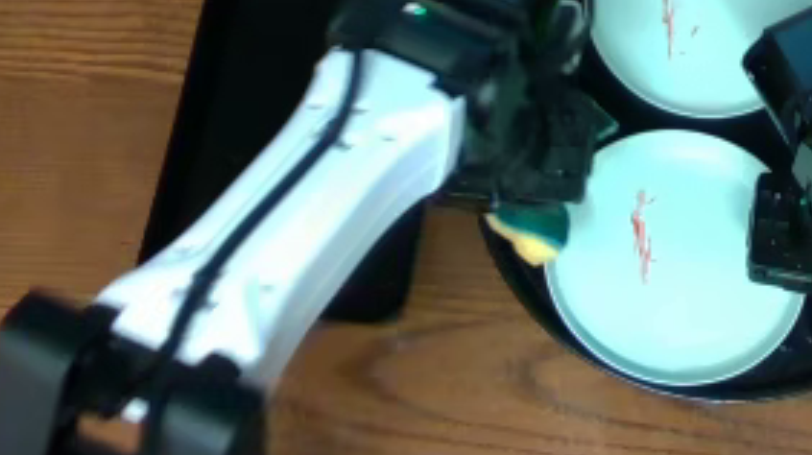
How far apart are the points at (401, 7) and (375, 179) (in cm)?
10.5
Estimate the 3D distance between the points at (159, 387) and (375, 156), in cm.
12.5
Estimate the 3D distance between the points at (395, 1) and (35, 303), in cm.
22.1
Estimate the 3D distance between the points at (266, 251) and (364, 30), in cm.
13.6
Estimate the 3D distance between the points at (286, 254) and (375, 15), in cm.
14.6
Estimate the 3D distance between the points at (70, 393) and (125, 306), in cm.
5.4
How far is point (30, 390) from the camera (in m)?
0.437
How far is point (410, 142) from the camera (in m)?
0.546
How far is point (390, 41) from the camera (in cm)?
57.9
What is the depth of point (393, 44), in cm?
57.8
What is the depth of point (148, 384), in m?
0.463
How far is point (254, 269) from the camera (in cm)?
47.6
